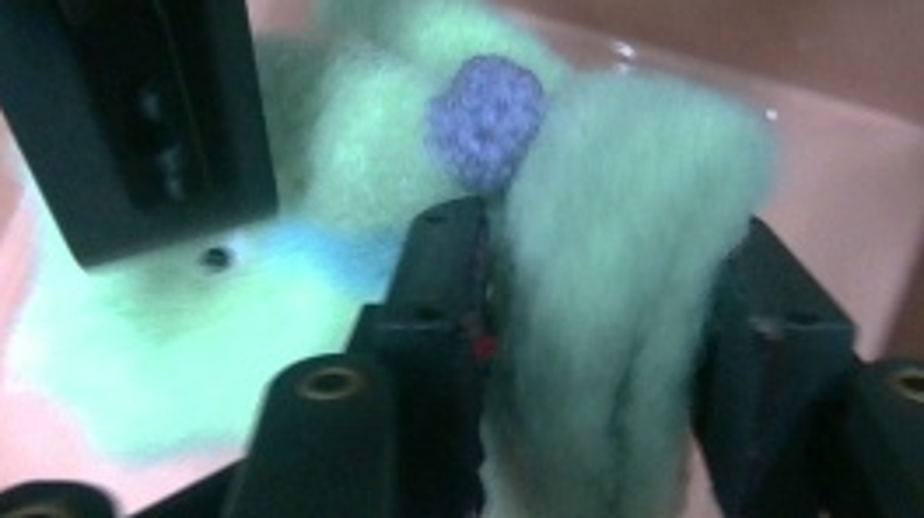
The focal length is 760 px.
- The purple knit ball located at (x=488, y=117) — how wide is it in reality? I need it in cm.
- About 1.2 centimetres.
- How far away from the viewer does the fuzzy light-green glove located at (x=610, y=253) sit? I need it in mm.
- About 83 millimetres.
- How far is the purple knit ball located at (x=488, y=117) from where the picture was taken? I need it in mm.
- About 87 millimetres.
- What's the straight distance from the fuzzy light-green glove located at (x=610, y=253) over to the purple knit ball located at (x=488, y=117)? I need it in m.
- About 0.021 metres.
